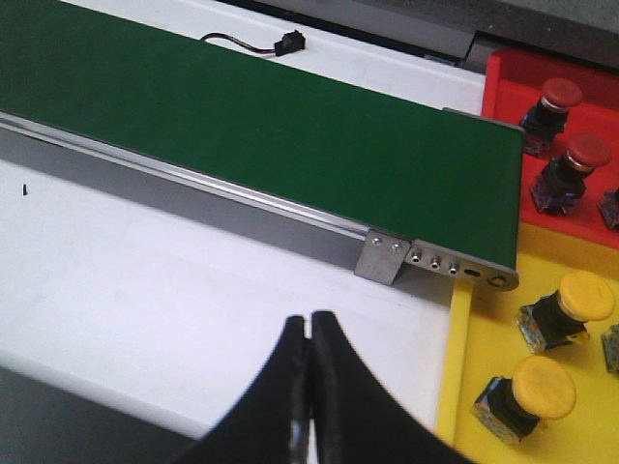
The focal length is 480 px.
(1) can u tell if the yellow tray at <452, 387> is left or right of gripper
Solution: Easy: right.
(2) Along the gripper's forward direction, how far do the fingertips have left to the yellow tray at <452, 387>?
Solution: Close to 0.178 m.
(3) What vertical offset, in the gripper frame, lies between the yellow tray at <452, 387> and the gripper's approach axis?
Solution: Estimate: 0.157 m down.
